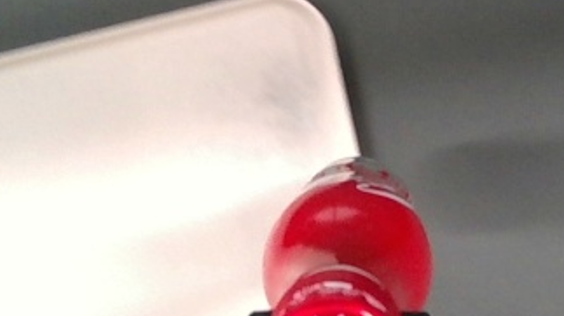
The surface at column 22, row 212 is 0.0 in above the table.
